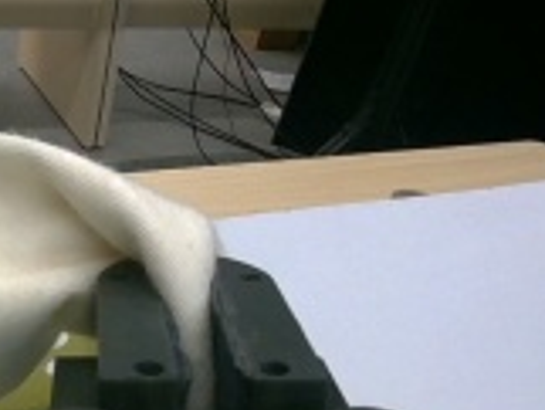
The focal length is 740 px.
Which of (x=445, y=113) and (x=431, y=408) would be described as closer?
(x=431, y=408)

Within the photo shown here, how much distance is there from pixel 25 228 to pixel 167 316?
38mm

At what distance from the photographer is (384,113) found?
1680 millimetres

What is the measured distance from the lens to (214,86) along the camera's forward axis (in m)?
2.248

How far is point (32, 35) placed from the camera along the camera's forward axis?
2177 millimetres

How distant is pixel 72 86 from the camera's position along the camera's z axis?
6.467ft

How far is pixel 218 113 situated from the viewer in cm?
222.6

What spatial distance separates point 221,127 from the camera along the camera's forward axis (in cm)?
215.1

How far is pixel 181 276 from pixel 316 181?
0.523 meters

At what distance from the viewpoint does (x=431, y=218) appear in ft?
1.889

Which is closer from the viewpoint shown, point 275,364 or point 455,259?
point 275,364

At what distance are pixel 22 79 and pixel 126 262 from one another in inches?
90.00

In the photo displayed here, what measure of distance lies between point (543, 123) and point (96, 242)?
138.3cm

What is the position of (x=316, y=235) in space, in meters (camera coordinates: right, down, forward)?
(0.027, 0.021, 0.510)

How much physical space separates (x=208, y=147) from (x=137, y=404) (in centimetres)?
202.8

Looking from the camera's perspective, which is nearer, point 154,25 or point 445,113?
point 445,113

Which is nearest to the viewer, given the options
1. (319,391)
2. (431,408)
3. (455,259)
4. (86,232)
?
(319,391)

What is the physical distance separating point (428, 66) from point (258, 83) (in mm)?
542

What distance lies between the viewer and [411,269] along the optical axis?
50.5cm

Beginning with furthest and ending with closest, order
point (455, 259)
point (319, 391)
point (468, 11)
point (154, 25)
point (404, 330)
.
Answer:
point (154, 25), point (468, 11), point (455, 259), point (404, 330), point (319, 391)

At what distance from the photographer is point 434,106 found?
1.617 meters

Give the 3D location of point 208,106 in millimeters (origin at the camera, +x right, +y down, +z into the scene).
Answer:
(-200, -292, 2241)

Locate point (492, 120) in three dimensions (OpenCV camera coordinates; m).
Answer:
(0.396, -0.153, 1.498)
